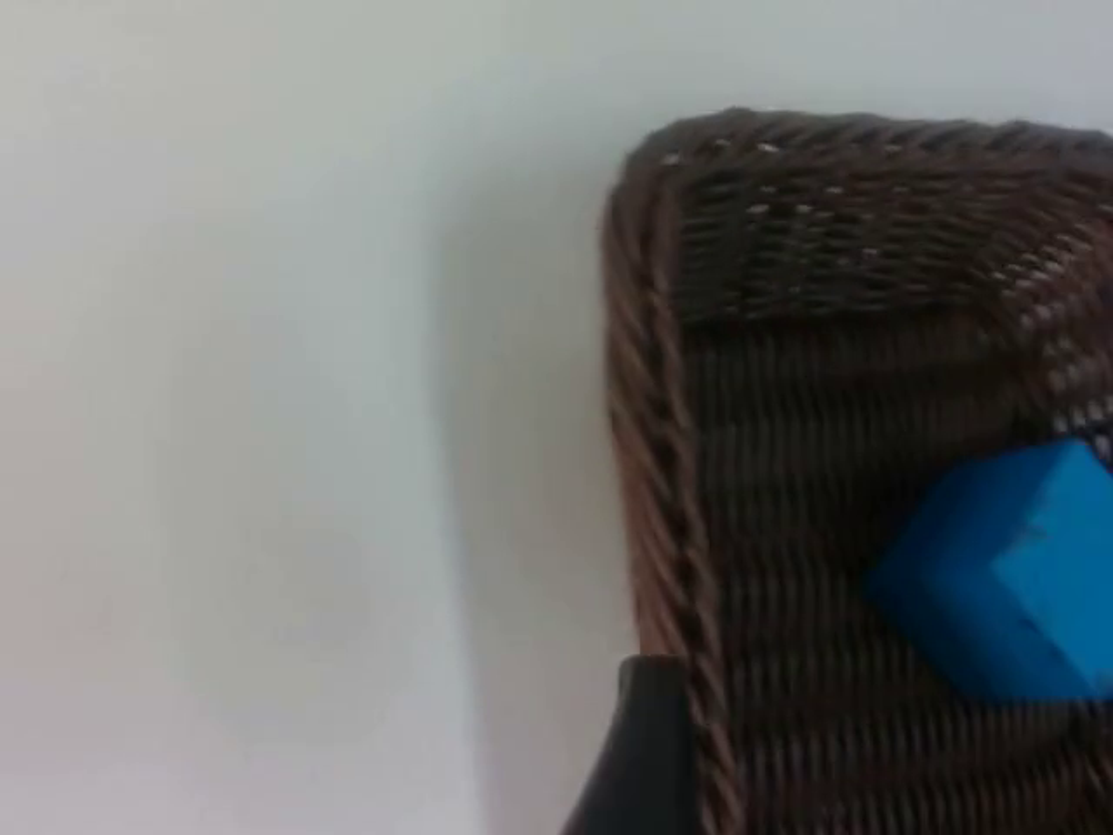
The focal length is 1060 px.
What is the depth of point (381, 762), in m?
0.276
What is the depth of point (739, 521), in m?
0.310
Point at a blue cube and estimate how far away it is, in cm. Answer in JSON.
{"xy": [1018, 576], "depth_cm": 26.8}
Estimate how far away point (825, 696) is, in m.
0.307
